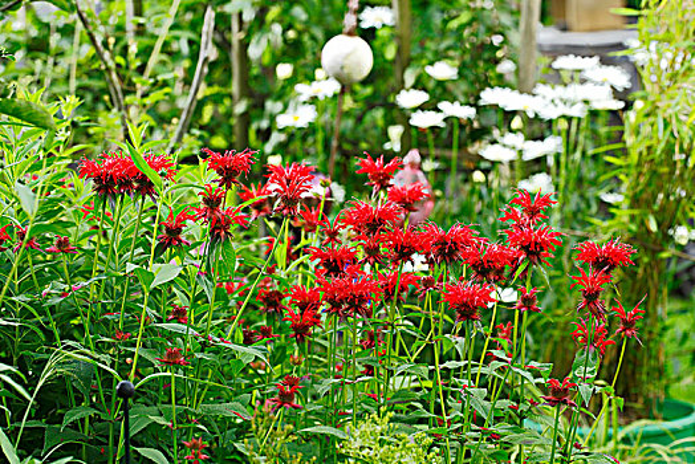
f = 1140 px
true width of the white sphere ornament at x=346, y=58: 0.3 ft.
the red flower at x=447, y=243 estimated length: 0.2 ft.
